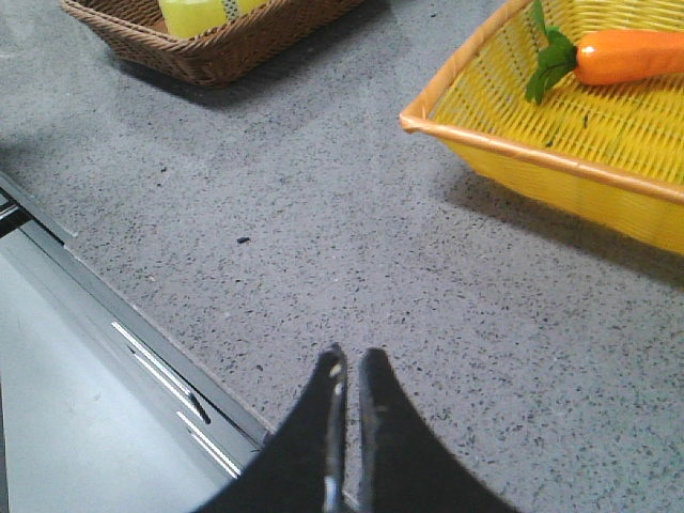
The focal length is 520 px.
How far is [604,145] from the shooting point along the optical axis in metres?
0.38

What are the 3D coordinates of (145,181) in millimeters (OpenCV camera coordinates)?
(-162, -52, 425)

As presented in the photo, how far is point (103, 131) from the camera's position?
1.593 feet

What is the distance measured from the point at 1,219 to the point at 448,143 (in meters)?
0.40

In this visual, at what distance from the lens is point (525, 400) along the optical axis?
259 mm

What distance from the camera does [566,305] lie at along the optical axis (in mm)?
294

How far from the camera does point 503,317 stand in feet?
0.96

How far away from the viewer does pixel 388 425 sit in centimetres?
8.2

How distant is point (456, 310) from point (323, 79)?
29.7cm

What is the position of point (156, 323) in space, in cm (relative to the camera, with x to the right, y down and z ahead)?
(-11.6, 4.8, 32.2)

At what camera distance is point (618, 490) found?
0.744 feet

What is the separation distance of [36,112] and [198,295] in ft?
1.09

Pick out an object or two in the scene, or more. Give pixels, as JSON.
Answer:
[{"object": "metal rail", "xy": [129, 330]}]

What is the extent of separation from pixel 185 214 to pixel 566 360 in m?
0.28

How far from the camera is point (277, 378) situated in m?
0.28

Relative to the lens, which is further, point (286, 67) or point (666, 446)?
point (286, 67)

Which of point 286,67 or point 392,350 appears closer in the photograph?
point 392,350

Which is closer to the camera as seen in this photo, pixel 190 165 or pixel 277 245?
pixel 277 245
